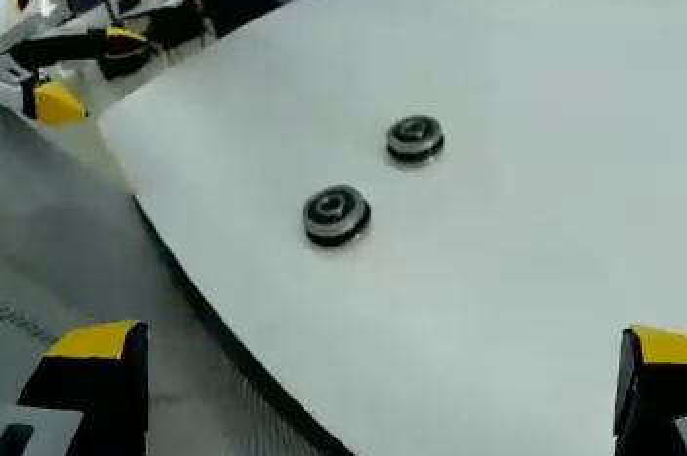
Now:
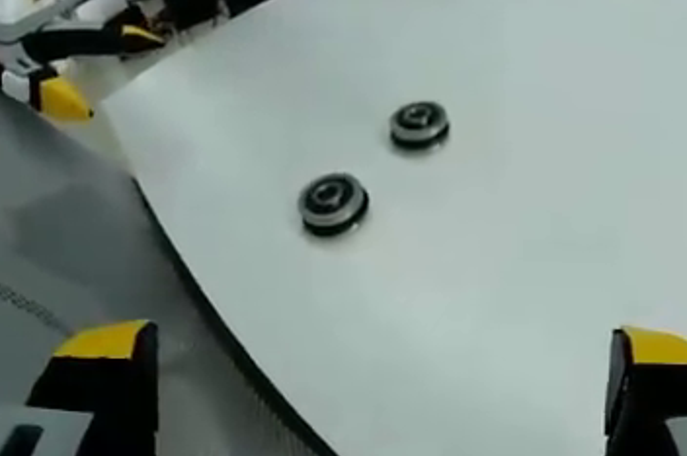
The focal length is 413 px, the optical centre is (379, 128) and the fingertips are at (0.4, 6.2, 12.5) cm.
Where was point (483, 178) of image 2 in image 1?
[479, 188]
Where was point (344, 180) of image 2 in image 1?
[346, 192]
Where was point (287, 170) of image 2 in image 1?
[289, 183]
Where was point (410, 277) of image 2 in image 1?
[414, 283]
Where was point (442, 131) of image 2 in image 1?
[437, 144]
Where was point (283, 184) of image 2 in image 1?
[286, 197]
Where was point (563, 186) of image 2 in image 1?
[556, 191]
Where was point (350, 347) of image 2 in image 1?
[359, 352]
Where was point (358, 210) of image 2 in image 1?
[360, 220]
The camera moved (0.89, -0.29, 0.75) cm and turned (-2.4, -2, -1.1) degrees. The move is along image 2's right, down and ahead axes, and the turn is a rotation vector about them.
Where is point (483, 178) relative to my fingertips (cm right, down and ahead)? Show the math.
Match in image 1: (479, 188)
Lens distortion: too large to triangulate
Depth by eye: about 25.9 cm
Right of the camera: about 6.7 cm
Down from the camera: about 3.2 cm
Offset = (right, down, depth) - fingertips = (6.7, 3.2, 25.9) - (0.4, 6.2, 12.5) = (6.3, -3.0, 13.4) cm
If I closed now, would that point be between the fingertips? no
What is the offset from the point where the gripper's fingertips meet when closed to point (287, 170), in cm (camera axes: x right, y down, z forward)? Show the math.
Match in image 1: (289, 183)
Lens distortion: too large to triangulate
Depth by eye: about 30.9 cm
Right of the camera = (x - centre x) * depth / focal length = (287 - 379) * 30.9 / 413 = -6.9 cm
Down from the camera = (y - centre y) * depth / focal length = (170 - 128) * 30.9 / 413 = 3.1 cm
Offset = (right, down, depth) - fingertips = (-6.9, 3.1, 30.9) - (0.4, 6.2, 12.5) = (-7.3, -3.1, 18.4) cm
If I closed now, would that point be between the fingertips? no
